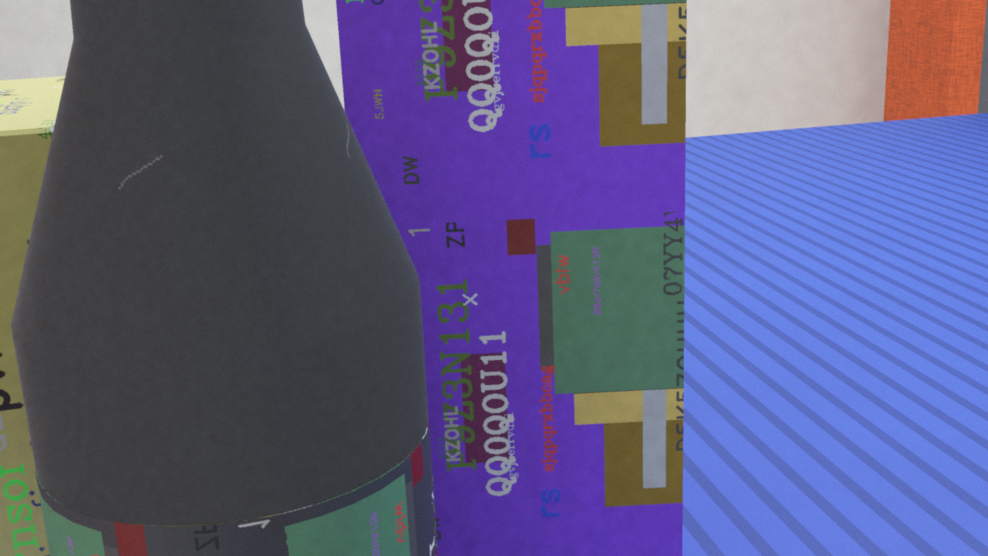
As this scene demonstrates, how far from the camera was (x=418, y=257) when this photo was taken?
213 mm

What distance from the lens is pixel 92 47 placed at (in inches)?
5.79

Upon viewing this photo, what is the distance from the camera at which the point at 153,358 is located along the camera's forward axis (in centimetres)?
14.2

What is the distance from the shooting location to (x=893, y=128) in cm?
108.1

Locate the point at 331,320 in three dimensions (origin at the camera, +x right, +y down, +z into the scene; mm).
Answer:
(-22, 6, 149)

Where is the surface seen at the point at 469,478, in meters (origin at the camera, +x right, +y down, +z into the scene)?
(-0.005, 0.040, 0.226)

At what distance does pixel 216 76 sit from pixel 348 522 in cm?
6.3

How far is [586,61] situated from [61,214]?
0.10 m

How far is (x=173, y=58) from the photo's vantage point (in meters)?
0.14

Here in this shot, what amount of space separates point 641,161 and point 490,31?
3.7cm

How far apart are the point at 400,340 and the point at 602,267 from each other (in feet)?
0.21

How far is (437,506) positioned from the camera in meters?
0.23

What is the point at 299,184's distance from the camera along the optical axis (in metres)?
0.15

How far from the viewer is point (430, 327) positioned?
217 mm

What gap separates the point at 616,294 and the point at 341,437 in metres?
0.08

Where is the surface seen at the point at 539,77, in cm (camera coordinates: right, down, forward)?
(0.8, -3.7, 20.4)

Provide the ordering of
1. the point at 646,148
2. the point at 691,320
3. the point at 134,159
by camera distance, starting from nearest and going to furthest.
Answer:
the point at 134,159 < the point at 646,148 < the point at 691,320

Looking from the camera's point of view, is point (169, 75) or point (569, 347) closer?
point (169, 75)

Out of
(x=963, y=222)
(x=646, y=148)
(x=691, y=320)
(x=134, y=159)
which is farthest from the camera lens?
(x=963, y=222)

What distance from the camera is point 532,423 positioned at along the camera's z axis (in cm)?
22.3

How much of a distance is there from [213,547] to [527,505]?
91mm

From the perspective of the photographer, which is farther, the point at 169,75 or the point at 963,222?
the point at 963,222
